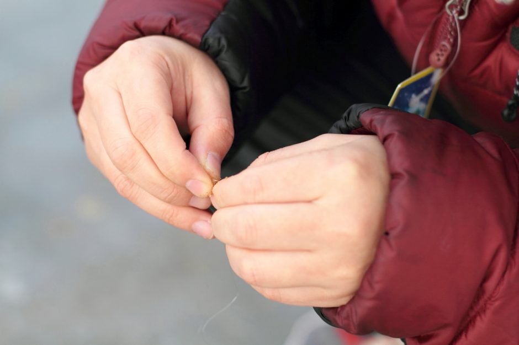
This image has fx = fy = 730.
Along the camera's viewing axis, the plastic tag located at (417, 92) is 32.2 centimeters out.
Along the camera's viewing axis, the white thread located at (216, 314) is 39.0 centimeters out.
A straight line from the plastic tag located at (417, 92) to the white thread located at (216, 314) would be 16.1 centimeters long.
